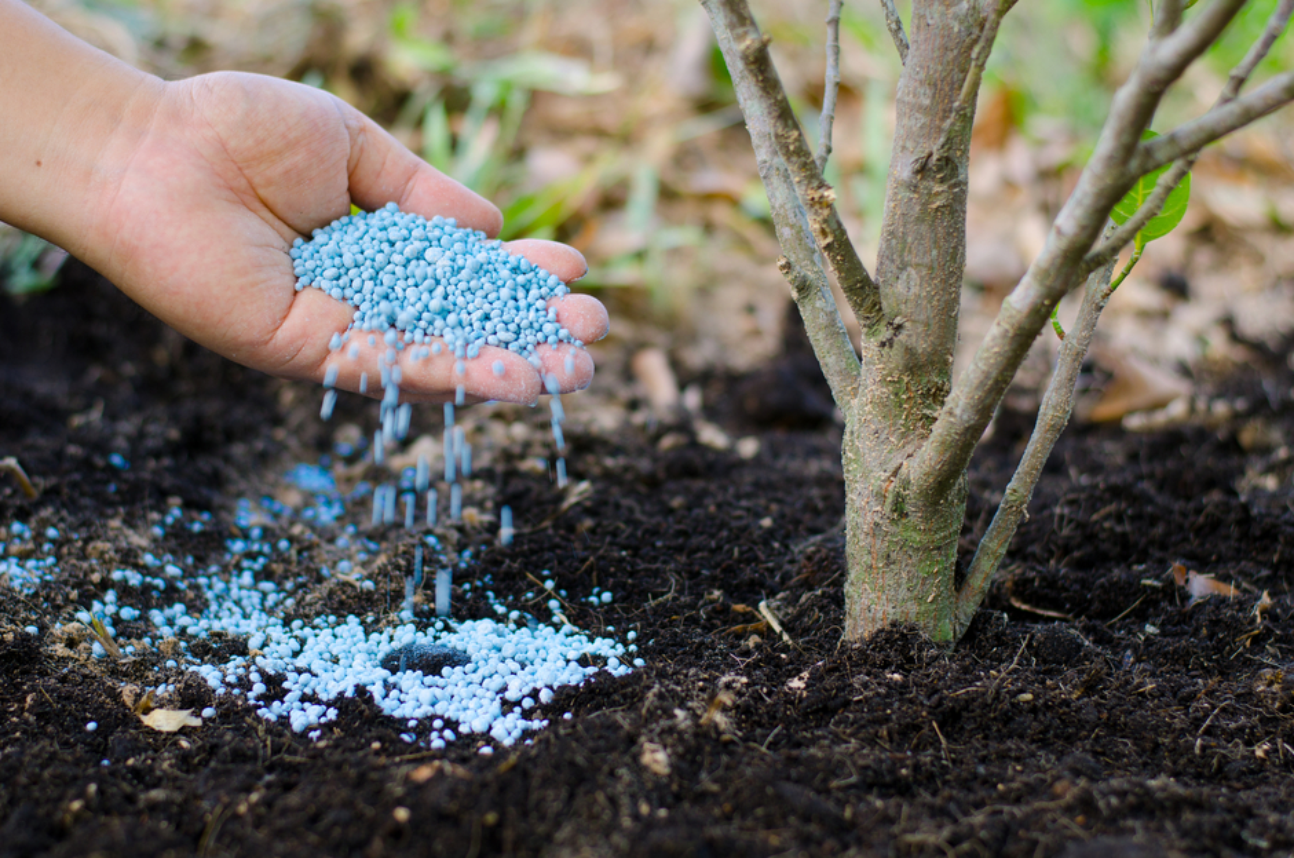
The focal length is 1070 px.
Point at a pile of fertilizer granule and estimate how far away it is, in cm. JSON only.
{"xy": [431, 283], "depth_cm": 37.5}
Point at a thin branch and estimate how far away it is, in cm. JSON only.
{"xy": [1034, 449], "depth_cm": 32.4}
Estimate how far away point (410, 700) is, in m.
0.33
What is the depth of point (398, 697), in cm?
33.2
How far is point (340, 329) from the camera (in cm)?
37.6
